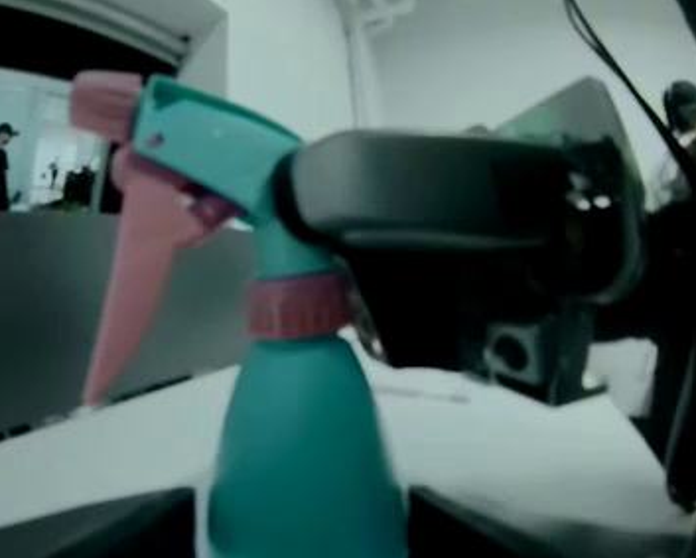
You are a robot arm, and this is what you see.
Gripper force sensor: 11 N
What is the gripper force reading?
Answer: 11 N
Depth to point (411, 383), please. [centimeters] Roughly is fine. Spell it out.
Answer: forty-one centimetres
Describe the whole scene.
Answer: A spray bottle stands upright on a white surface, with a dark mechanical device touching or just behind its neck. A grey panel and pale walls are behind it. People are partly visible in the background on the left.
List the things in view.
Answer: A spray bottle, a dark mechanical device, a white surface, a grey panel, cables, pale walls and people in the background.
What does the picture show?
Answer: A teal and pink spray bottle stands close to the camera on a white surface, with a dark mechanical device beside it.
